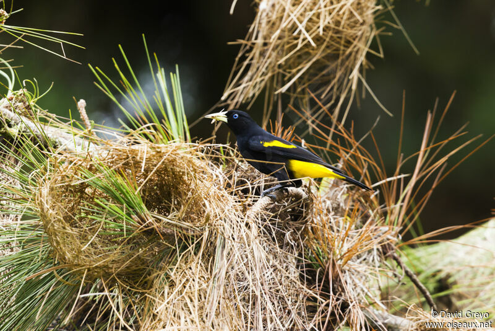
Where along the depth axis is point x=231, y=240, counting from the camera?
roughly 70.6 centimeters
Where along the depth axis is the yellow-rumped cacique at x=276, y=153, counting from the camera?
roughly 93.3 centimeters
Where along the depth axis is point x=312, y=56, counting from the camera?
roughly 124.8 centimeters
Where along the depth axis is point x=48, y=188, counting from the camera?
roughly 68.2 centimeters
Where along the depth axis is point x=159, y=260, counting from the camera?
roughly 72.0 centimeters
How far is the yellow-rumped cacique at x=276, y=153 to point x=159, y=260?
roughly 27.6 centimeters
